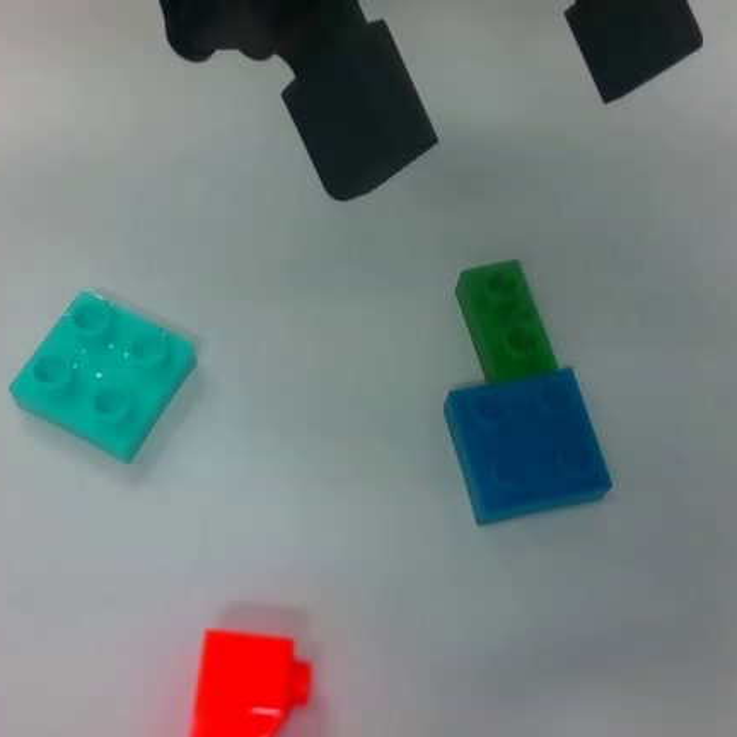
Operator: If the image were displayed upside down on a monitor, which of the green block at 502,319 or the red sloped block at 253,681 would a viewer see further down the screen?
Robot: the green block
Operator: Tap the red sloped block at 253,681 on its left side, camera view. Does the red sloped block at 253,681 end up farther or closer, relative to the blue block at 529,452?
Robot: closer
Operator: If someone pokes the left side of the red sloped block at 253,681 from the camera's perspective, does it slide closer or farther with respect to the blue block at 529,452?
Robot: closer
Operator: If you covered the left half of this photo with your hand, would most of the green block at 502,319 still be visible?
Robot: yes
